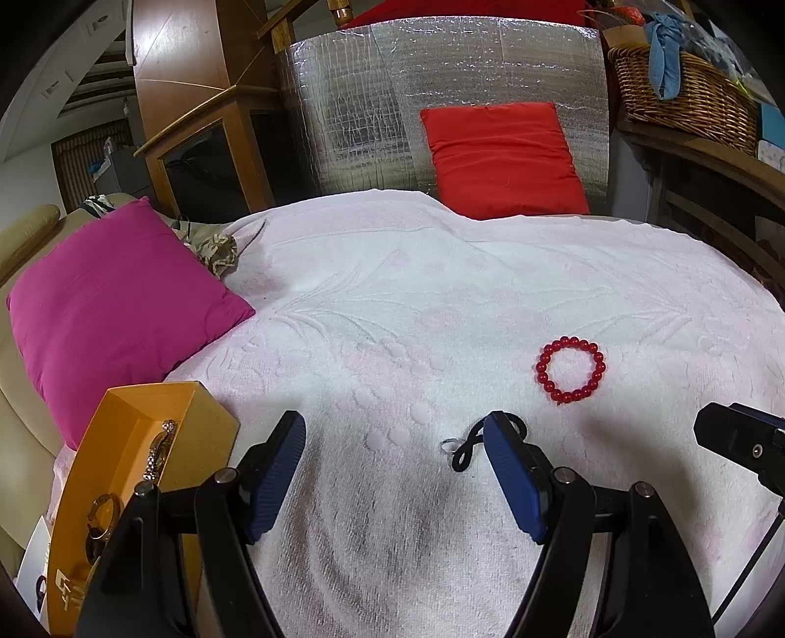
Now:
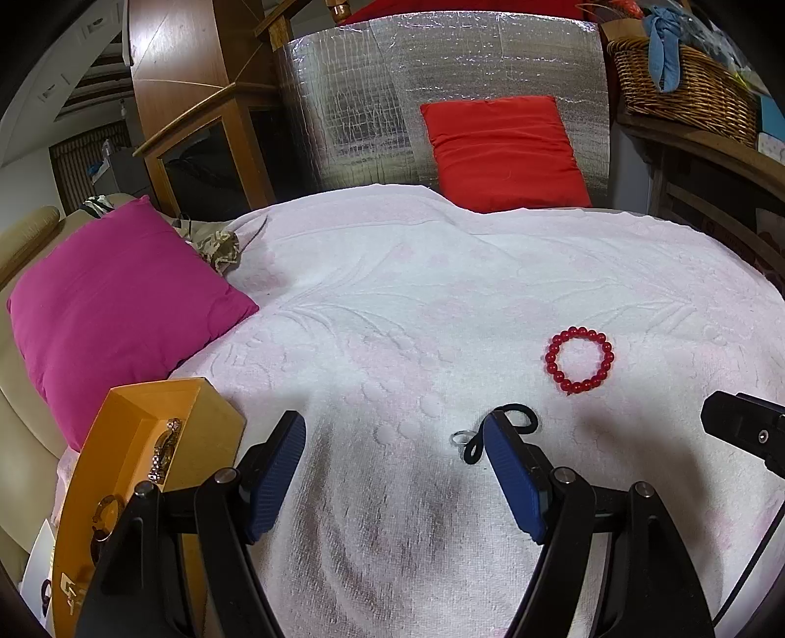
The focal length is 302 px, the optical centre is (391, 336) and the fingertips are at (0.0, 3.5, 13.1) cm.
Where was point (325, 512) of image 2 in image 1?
[314, 516]
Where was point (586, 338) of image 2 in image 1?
[578, 348]
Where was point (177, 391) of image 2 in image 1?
[172, 393]
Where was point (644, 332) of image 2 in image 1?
[637, 342]
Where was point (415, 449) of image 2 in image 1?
[404, 456]
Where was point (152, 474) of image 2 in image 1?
[147, 474]
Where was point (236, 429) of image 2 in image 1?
[230, 433]
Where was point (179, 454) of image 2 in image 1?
[173, 456]
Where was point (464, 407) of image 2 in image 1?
[454, 415]
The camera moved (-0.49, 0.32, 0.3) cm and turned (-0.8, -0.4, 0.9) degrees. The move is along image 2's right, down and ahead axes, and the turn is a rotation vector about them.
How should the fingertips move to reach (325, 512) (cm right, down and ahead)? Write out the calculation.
Match in image 1: (314, 516)
Lens distortion: too large to triangulate
Depth by eye: about 17.2 cm
Right of the camera: about -4.4 cm
Down from the camera: about 11.6 cm
Offset = (right, down, depth) - fingertips = (-4.4, 11.6, 17.2) - (0.0, 3.5, 13.1) = (-4.4, 8.1, 4.1) cm
Between the fingers? no
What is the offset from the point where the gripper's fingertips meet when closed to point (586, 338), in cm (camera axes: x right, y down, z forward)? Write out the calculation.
Match in image 1: (578, 348)
Lens distortion: too large to triangulate
Depth by eye: about 22.3 cm
Right of the camera: about 16.9 cm
Down from the camera: about 0.1 cm
Offset = (right, down, depth) - fingertips = (16.9, 0.1, 22.3) - (0.0, 3.5, 13.1) = (16.9, -3.4, 9.2) cm
Between the fingers? no
